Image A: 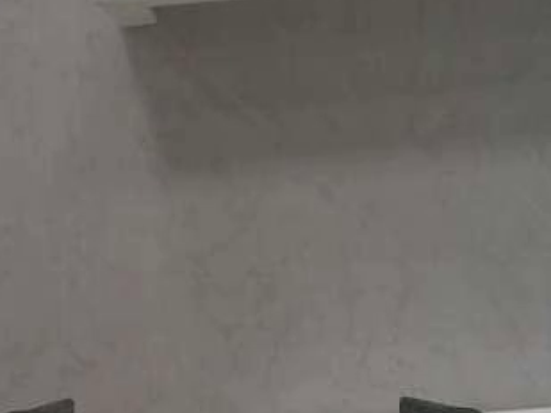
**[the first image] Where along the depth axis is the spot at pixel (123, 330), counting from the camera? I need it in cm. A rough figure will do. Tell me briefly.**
Approximately 67 cm.

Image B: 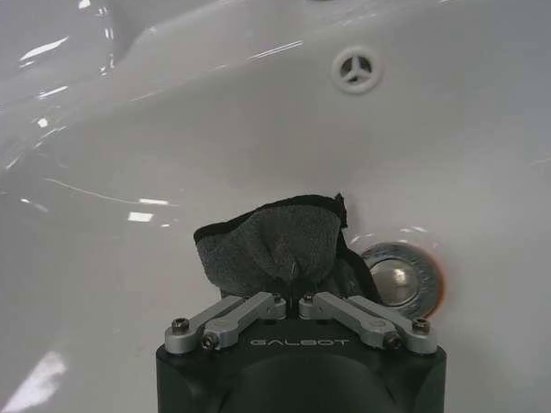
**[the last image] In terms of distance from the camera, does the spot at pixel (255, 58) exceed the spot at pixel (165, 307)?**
No

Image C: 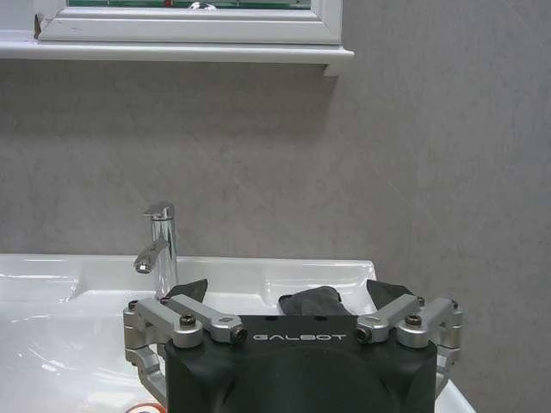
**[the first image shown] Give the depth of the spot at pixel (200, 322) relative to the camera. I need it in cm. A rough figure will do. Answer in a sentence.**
The spot at pixel (200, 322) sits about 68 cm away.

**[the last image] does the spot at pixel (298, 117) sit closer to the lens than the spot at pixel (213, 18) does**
No

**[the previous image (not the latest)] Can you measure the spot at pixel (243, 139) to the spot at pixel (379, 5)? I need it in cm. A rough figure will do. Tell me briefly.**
12 cm

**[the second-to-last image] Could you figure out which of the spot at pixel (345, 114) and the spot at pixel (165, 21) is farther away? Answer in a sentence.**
The spot at pixel (165, 21) is deeper.

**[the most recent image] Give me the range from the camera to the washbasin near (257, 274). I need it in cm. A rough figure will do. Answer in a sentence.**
The depth is 63 cm.

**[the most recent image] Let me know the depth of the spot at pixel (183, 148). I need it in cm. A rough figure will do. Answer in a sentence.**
It's 63 cm away.

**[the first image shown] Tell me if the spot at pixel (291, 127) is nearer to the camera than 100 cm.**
Yes

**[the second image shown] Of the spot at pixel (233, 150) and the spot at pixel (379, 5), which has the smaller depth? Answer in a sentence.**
It looks like the spot at pixel (379, 5) is nearer.

